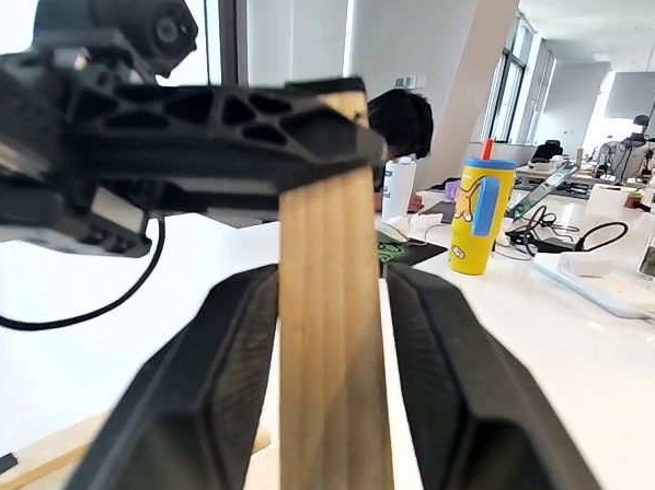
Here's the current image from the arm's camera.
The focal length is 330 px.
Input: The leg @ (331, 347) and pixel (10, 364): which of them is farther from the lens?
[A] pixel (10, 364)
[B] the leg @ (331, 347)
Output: A
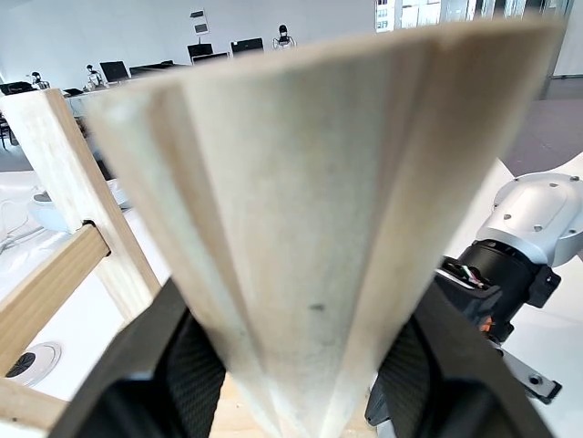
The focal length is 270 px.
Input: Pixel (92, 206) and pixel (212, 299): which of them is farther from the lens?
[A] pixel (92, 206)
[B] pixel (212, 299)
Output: A
